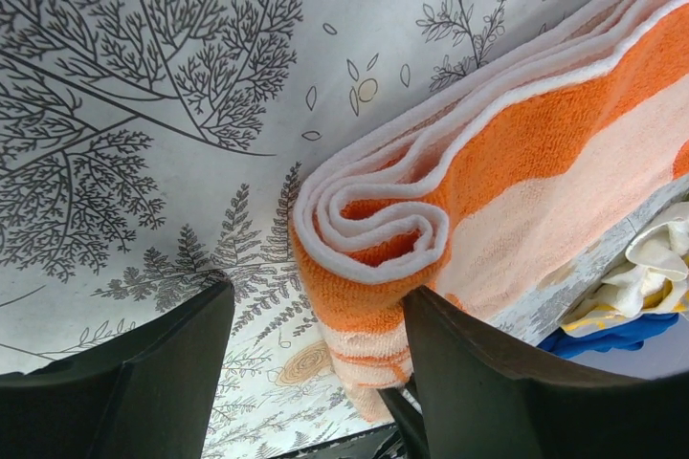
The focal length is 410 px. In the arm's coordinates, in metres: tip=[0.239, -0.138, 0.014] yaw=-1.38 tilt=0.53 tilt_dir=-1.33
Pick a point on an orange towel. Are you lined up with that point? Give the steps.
Orange towel: pixel (472, 195)
Spot straight below the gripper: (316, 287)
Offset right in the image ≈ 0.068 m
Offset up in the image ≈ 0.015 m
Image right, in the arm's axes = (cos(yaw), sin(yaw)) = (cos(-1.38), sin(-1.38)) = (0.190, -0.982)
Image up, in the arm's axes = (-sin(yaw), cos(yaw)) = (0.982, 0.190)
Move = offset right × image right + offset up × image up = 0.068 × (0.190, -0.982) + 0.015 × (0.982, 0.190) = (0.028, -0.064) m
Goal = tip + move = (0.239, -0.138) + (0.028, -0.064) = (0.267, -0.202) m
Distance to move = √(0.028² + (-0.064)²) = 0.070 m
Lined up (within 0.02 m)? 0.070 ≥ 0.02, so no
